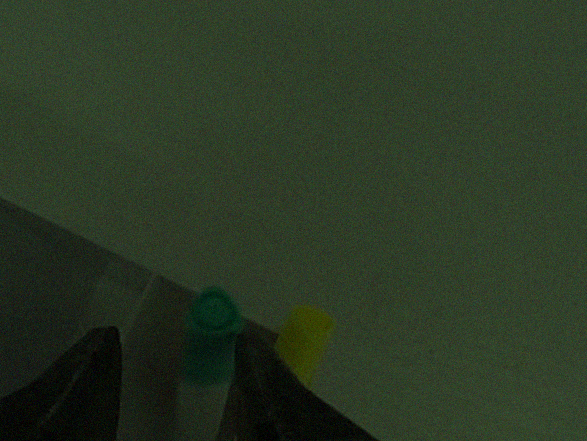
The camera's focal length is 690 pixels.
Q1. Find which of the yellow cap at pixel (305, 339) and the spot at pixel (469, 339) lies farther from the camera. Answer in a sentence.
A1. Of the yellow cap at pixel (305, 339) and the spot at pixel (469, 339), the camera is farther from the spot at pixel (469, 339).

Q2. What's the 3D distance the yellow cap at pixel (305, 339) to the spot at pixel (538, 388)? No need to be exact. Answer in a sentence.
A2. The actual distance between the yellow cap at pixel (305, 339) and the spot at pixel (538, 388) is close to 11 cm.

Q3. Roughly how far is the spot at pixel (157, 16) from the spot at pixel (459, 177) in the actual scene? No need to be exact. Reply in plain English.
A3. Straight-line distance, the spot at pixel (157, 16) to the spot at pixel (459, 177): 14 cm.

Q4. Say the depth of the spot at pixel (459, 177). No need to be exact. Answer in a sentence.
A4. The estimated depth of the spot at pixel (459, 177) from the camera is 27 cm.

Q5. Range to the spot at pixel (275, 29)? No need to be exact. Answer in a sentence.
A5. The spot at pixel (275, 29) appears at a camera distance of 29 cm.

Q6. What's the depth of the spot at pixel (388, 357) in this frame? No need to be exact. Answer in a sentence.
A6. Along the camera's viewing axis, the spot at pixel (388, 357) is 26 cm out.

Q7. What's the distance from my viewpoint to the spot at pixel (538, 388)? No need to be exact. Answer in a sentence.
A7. From the lens, the spot at pixel (538, 388) is about 25 cm away.

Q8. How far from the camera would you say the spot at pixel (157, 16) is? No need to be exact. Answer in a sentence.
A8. The camera sees the spot at pixel (157, 16) at a depth of 30 cm.

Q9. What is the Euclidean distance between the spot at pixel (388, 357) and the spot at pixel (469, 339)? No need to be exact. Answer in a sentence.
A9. A straight line from the spot at pixel (388, 357) to the spot at pixel (469, 339) would be 3 cm long.

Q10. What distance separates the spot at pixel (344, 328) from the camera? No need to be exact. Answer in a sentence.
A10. Relative to the camera, the spot at pixel (344, 328) sits at a depth of 26 cm.

